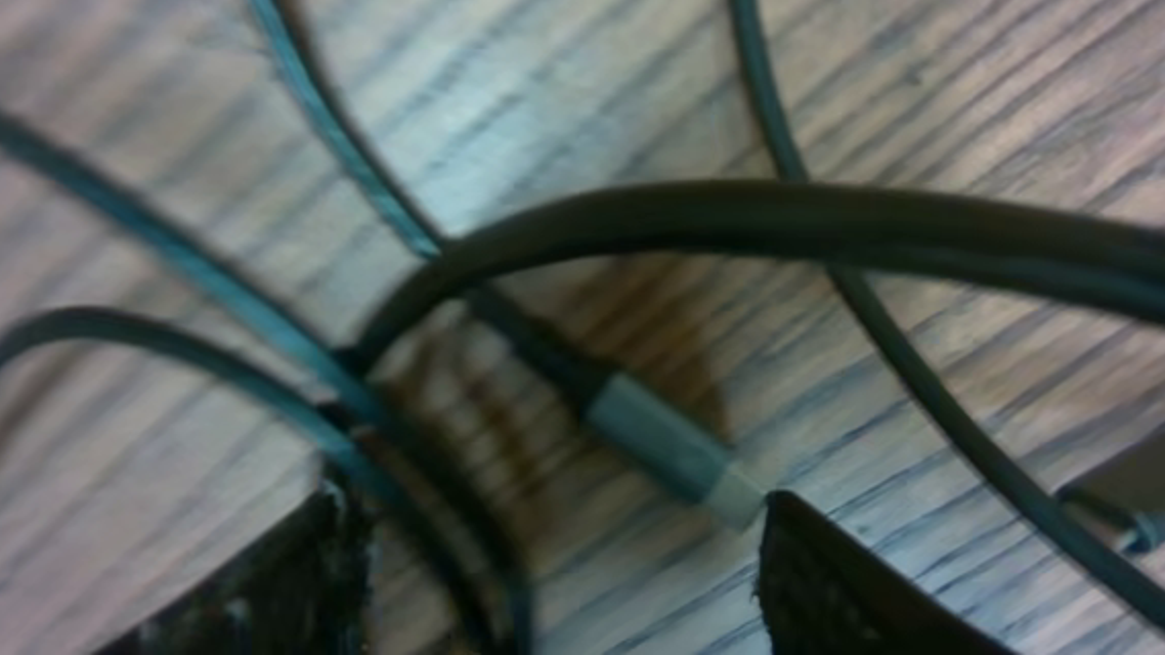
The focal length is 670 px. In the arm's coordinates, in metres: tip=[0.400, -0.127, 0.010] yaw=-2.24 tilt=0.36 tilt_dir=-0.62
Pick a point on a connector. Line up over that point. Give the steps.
Connector: at (686, 459)
Going straight down, the gripper lands at: (574, 484)
Gap right in the image ≈ 0.018 m
Gap up in the image ≈ 0.006 m
Image right, in the arm's axes = (cos(yaw), sin(yaw)) = (cos(-2.24), sin(-2.24)) = (-0.620, -0.784)
Image up, in the arm's axes = (-sin(yaw), cos(yaw)) = (0.784, -0.620)
Move = gap right × image right + gap up × image up = 0.018 × (-0.620, -0.784) + 0.006 × (0.784, -0.620) = (-0.006, -0.018) m
New position = tip + move = (0.400, -0.127) + (-0.006, -0.018) = (0.394, -0.145) m
Length of the move = √((-0.006)² + (-0.018)²) = 0.019 m
Lined up to begin with (within 0.02 m)? 0.019 < 0.02, so yes
